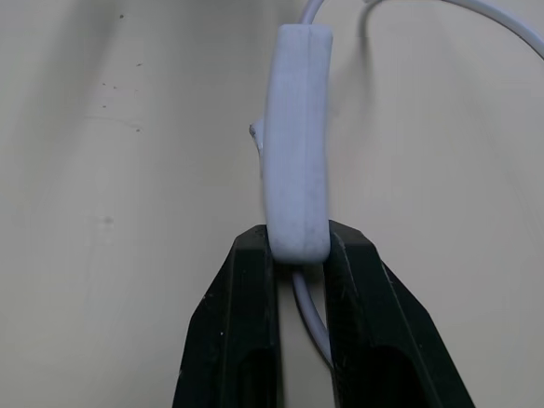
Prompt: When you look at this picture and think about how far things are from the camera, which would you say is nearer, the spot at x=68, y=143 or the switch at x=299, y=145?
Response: The switch at x=299, y=145, I think.

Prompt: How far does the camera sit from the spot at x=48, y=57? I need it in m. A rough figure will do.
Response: I'd say 0.14 m.

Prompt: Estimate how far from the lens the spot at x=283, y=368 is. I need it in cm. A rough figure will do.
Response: The depth is 9 cm.

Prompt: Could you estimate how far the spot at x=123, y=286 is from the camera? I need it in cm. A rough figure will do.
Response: I'd estimate 10 cm.

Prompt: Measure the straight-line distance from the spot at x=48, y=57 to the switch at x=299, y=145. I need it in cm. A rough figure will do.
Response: That's roughly 12 cm.

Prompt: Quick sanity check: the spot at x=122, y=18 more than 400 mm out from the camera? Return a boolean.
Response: false

